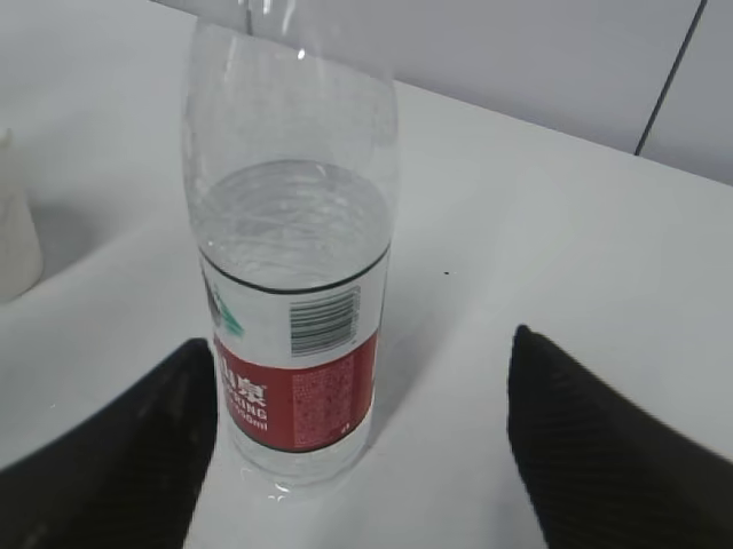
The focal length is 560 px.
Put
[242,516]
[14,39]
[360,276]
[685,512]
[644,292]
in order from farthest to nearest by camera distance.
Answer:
1. [14,39]
2. [644,292]
3. [242,516]
4. [360,276]
5. [685,512]

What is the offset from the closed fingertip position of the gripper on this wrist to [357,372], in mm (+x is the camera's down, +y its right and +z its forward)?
(13, -3, 59)

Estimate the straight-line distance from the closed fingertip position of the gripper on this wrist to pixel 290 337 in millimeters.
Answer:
41

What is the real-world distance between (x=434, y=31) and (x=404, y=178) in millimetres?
201

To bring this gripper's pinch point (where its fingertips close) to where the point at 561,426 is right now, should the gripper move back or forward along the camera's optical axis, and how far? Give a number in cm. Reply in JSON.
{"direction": "back", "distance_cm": 2.7}

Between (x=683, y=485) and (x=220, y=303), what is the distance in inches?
4.78

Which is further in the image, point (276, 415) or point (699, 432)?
point (699, 432)

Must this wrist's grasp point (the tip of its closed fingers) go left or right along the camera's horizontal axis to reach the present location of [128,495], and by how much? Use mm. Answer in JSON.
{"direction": "left", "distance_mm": 32}

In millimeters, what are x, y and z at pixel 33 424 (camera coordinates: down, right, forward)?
(74, -145, 245)

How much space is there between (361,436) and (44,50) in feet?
1.656

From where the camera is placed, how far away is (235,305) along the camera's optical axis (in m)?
0.153

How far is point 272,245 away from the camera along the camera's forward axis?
0.458 feet

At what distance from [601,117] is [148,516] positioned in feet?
1.579

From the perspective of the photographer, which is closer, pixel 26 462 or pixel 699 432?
pixel 26 462

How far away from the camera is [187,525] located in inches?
4.06

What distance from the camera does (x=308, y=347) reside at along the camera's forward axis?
0.159m

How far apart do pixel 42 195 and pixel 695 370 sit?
1.279ft

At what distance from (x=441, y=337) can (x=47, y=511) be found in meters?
0.229

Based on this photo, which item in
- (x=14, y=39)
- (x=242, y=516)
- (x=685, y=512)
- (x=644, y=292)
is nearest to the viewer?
(x=685, y=512)

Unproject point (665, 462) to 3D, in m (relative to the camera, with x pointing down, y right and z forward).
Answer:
(0.027, 0.038, 0.073)

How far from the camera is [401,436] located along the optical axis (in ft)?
0.792

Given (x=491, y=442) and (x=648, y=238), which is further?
(x=648, y=238)

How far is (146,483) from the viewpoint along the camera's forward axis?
8.5cm

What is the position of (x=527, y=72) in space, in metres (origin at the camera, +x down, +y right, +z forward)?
(-0.157, 0.137, 0.490)

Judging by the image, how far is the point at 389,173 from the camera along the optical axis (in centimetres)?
39.3

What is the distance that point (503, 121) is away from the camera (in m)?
0.448

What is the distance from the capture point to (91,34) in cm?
55.3
